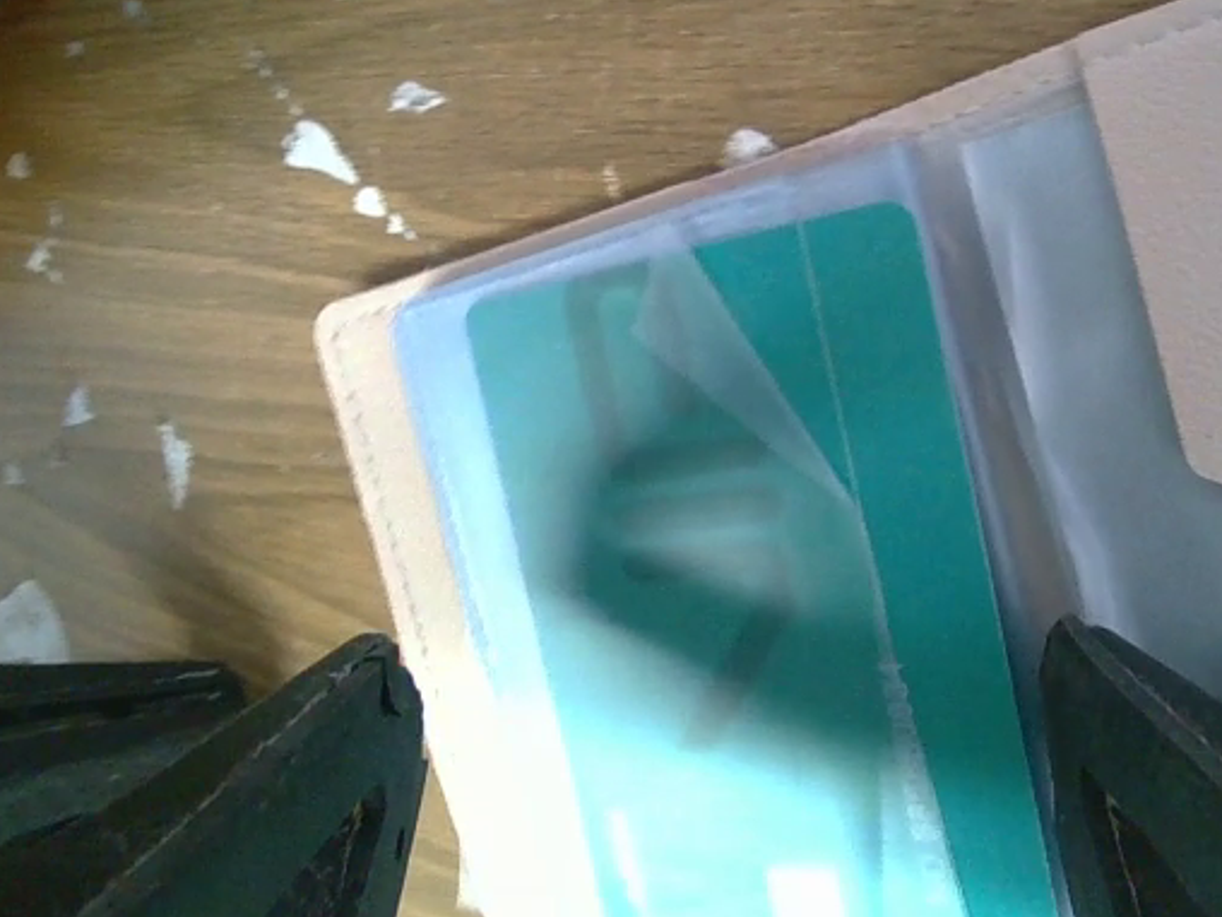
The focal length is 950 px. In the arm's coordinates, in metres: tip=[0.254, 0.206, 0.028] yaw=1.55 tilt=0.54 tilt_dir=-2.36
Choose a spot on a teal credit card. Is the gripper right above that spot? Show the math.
Teal credit card: at (727, 441)
Going straight down, the gripper lands at: (766, 651)
Error right in the image ≈ -0.003 m
Error up in the image ≈ 0.024 m
Image right, in the arm's axes = (cos(yaw), sin(yaw)) = (cos(1.55), sin(1.55)) = (0.021, 1.000)
Image up, in the arm's axes = (-sin(yaw), cos(yaw)) = (-1.000, 0.021)
Move = error right × image right + error up × image up = -0.003 × (0.021, 1.000) + 0.024 × (-1.000, 0.021) = (-0.024, -0.002) m
New position = tip + move = (0.254, 0.206) + (-0.024, -0.002) = (0.230, 0.204) m
Length of the move = √((-0.024)² + (-0.002)²) = 0.024 m
Lined up (within 0.02 m)? 0.024 ≥ 0.02, so no
